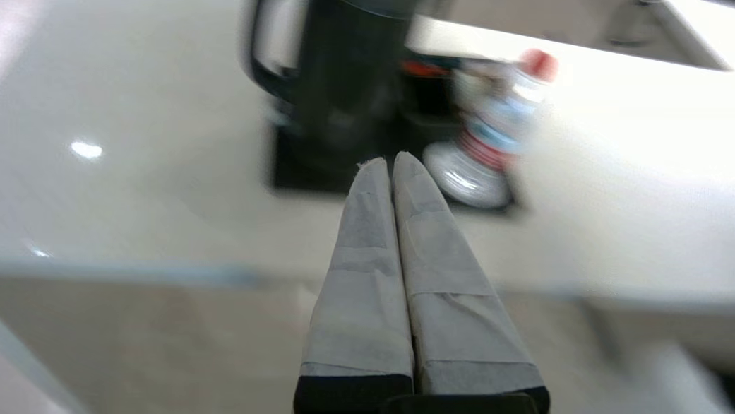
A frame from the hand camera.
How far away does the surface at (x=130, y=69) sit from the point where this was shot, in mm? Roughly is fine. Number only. 623
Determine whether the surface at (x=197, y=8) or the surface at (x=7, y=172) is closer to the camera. surface at (x=7, y=172)
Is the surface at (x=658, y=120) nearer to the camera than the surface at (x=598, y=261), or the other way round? surface at (x=598, y=261)
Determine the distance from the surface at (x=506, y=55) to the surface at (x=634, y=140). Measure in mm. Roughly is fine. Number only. 295
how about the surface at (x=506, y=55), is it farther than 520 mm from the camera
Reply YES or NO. YES
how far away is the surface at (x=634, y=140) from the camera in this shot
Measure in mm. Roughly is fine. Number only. 853
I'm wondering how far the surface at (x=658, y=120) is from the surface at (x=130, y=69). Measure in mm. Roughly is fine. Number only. 951
